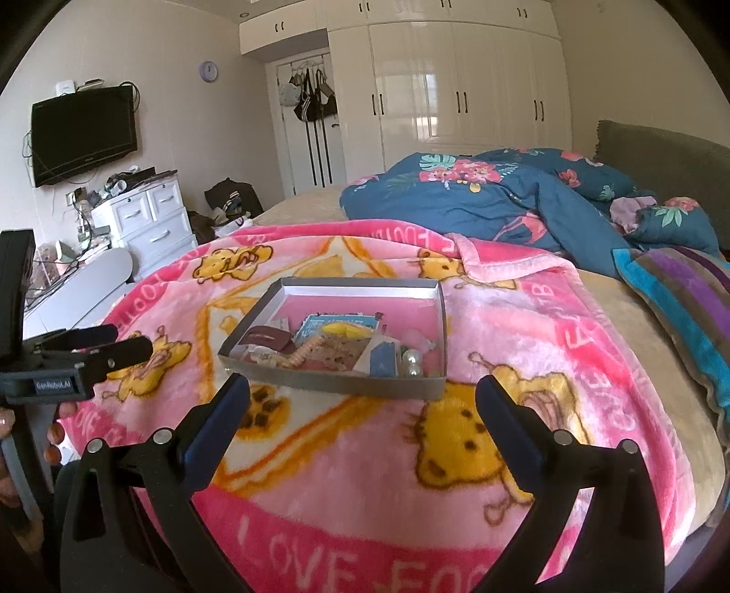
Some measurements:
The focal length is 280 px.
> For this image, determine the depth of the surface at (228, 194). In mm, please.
2052 mm
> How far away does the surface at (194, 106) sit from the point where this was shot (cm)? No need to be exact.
163 cm
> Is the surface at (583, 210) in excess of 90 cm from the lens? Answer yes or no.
no
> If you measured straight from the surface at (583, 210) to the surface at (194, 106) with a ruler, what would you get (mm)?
2693 mm
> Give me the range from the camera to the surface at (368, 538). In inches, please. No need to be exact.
7 in
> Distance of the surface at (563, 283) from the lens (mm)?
474 mm
